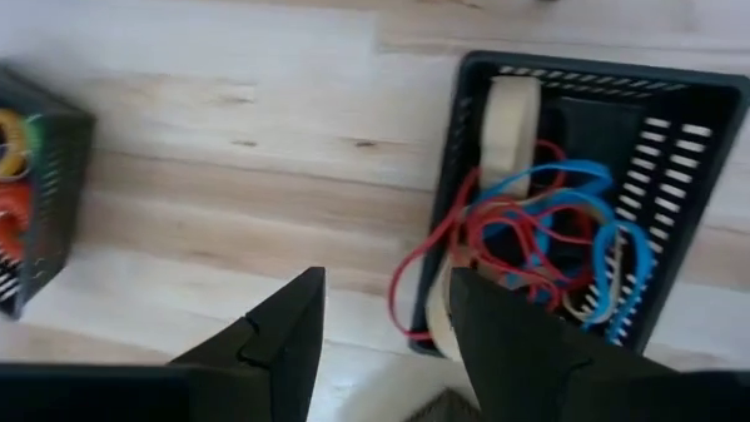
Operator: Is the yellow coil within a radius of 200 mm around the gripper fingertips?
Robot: No.
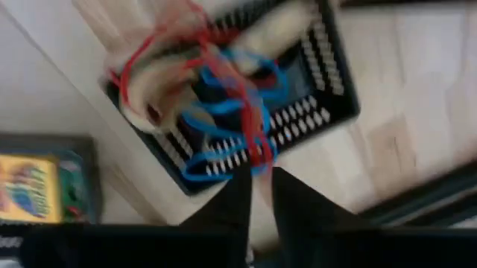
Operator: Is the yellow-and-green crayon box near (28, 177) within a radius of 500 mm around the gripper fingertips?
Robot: Yes.
